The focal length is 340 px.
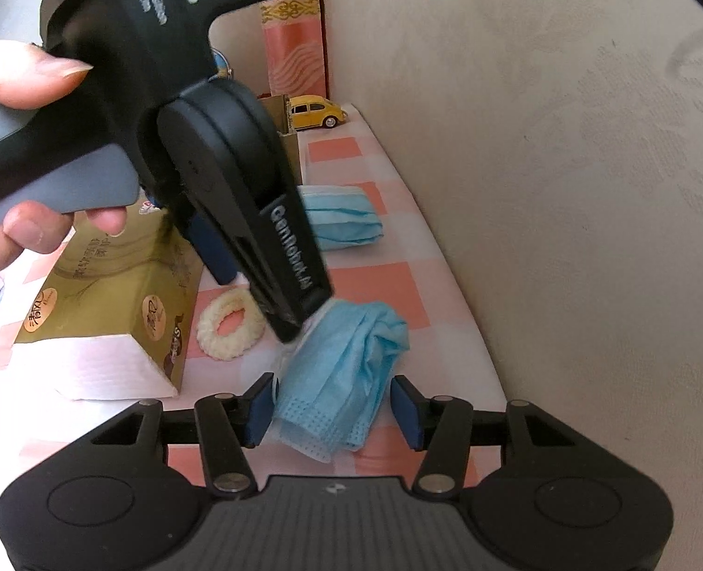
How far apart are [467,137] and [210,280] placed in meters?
0.198

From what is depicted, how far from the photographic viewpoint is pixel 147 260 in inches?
6.35

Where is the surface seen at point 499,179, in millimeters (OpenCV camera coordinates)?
(79, -57, 166)

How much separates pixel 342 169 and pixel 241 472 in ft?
1.063

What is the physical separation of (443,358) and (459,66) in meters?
0.177

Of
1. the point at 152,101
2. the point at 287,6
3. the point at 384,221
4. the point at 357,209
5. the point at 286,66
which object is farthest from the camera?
the point at 286,66

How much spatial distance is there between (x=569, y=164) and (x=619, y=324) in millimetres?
63

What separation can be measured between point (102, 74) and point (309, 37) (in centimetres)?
86.2

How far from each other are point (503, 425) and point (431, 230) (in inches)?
8.33

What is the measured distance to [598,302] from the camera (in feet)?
0.347

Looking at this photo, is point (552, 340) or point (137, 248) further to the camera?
point (137, 248)

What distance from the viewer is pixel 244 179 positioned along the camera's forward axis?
0.269ft

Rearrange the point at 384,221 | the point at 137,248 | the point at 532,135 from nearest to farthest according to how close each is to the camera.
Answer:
the point at 532,135
the point at 137,248
the point at 384,221

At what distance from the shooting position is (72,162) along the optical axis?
0.083 metres

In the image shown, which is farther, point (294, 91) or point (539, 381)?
point (294, 91)

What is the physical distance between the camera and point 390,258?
0.245m

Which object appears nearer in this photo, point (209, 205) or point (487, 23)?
point (209, 205)

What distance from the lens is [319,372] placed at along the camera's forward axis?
0.127 metres

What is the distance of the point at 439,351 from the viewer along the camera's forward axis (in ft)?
0.624

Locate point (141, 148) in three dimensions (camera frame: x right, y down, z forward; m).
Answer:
(-0.061, -0.041, 0.083)

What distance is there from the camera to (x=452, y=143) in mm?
213

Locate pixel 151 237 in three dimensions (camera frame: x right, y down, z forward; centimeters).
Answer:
(-11.5, -2.9, 17.6)

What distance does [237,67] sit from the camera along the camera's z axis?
1.046 metres
